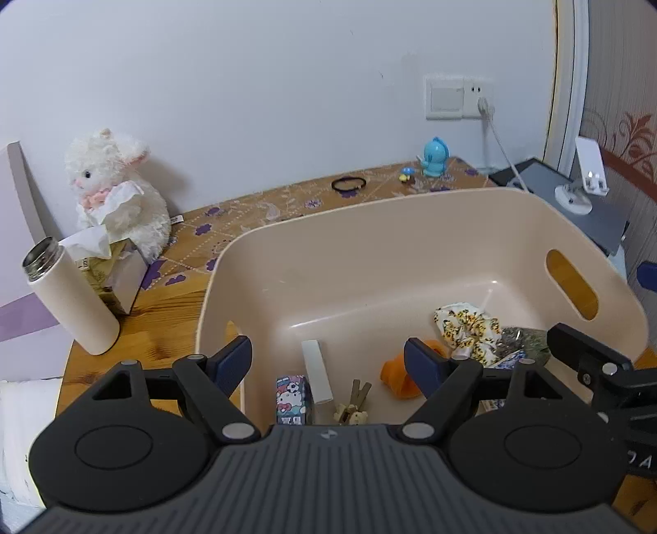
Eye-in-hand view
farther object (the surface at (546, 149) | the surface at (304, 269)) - the surface at (546, 149)
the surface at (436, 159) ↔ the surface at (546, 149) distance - 44 cm
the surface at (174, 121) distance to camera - 42 cm
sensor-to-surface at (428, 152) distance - 49 cm
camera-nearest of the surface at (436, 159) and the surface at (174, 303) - the surface at (174, 303)
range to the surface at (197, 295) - 36 cm
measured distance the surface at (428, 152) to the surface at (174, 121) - 44 cm
